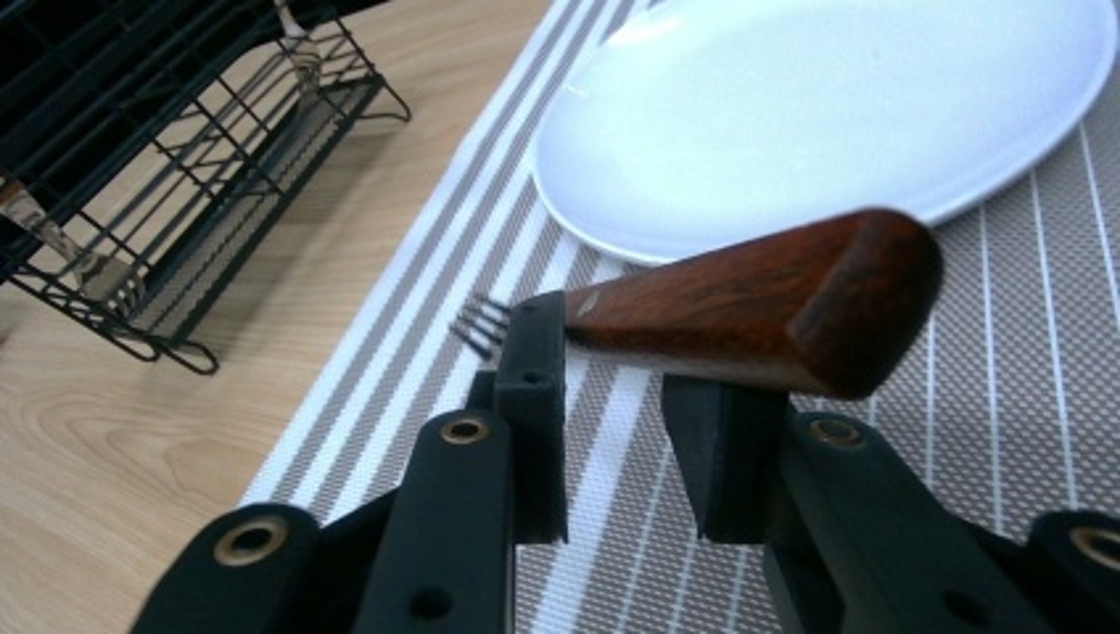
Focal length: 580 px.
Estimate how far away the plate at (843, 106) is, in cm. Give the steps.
Physical size ≈ 18.7 cm
Edge pixels: (537, 132), (1065, 132)
Size in pixels = 1065 - 537 = 528 px
Depth = focal length · physical size / size in pixels = 580 · 18.7 / 528 = 20.5 cm
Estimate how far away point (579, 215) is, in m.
0.221
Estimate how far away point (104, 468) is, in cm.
27.8
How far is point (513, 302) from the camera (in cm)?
22.7
